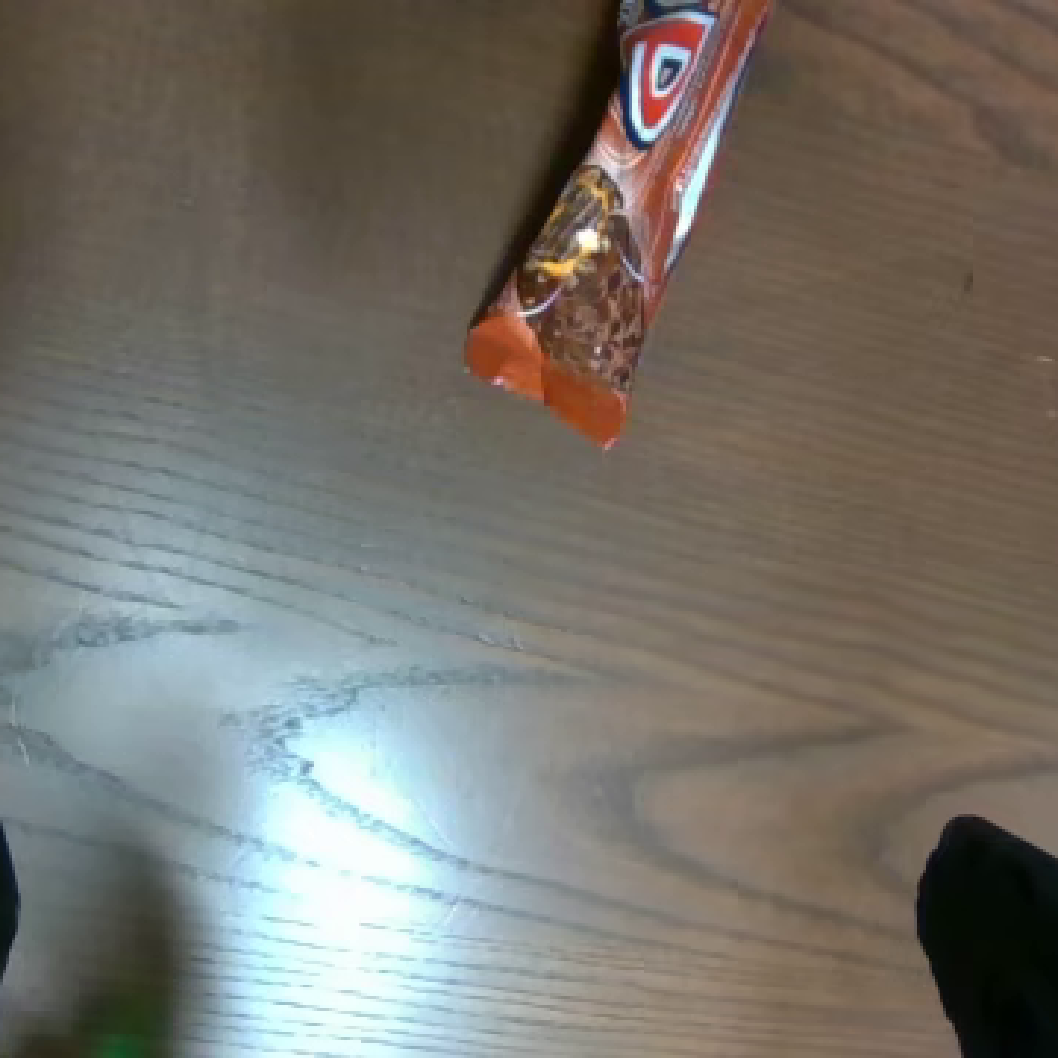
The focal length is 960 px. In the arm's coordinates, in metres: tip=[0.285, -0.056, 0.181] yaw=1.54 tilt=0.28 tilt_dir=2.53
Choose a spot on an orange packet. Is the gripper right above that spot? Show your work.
Orange packet: pixel (556, 339)
Where the gripper would land: (356, 504)
Offset right in the image ≈ 0.052 m
Offset up in the image ≈ 0.048 m
Image right, in the arm's axes = (cos(yaw), sin(yaw)) = (cos(1.54), sin(1.54)) = (0.031, 1.000)
Image up, in the arm's axes = (-sin(yaw), cos(yaw)) = (-1.000, 0.031)
Move = offset right × image right + offset up × image up = 0.052 × (0.031, 1.000) + 0.048 × (-1.000, 0.031) = (-0.046, 0.053) m
New position = tip + move = (0.285, -0.056) + (-0.046, 0.053) = (0.239, -0.003) m
Length of the move = √((-0.046)² + 0.053²) = 0.070 m
Lined up (within 0.02 m)? 0.070 ≥ 0.02, so no
